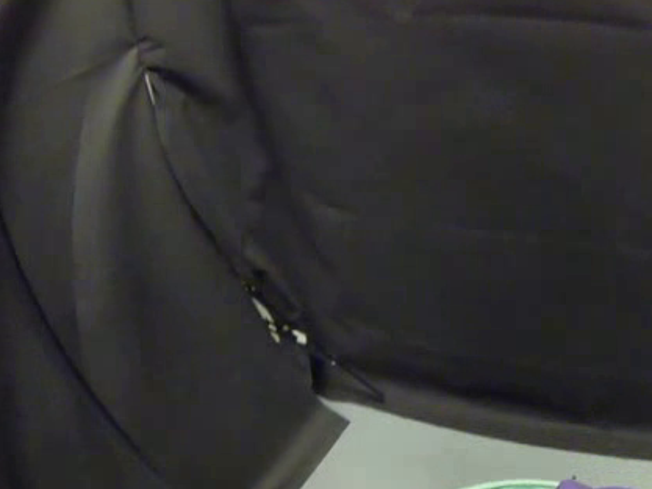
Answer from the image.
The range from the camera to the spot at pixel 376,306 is 1013 mm.
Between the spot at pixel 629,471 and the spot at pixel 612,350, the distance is 366 mm.
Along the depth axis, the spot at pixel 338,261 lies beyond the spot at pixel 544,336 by 164 mm.
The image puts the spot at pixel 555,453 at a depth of 920 mm.
